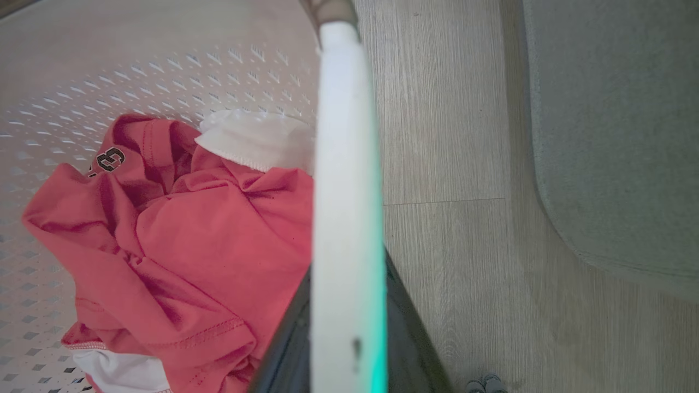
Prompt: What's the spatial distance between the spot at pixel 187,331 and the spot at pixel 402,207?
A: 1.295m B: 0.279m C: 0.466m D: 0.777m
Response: B: 0.279m

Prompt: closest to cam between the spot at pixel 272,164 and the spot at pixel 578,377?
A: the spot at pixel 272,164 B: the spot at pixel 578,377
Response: A: the spot at pixel 272,164

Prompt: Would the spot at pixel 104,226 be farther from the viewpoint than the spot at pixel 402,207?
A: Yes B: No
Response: B: No

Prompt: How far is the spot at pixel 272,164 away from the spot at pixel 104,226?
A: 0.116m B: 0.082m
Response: A: 0.116m

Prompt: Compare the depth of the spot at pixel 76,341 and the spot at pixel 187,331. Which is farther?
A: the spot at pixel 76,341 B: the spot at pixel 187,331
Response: A: the spot at pixel 76,341

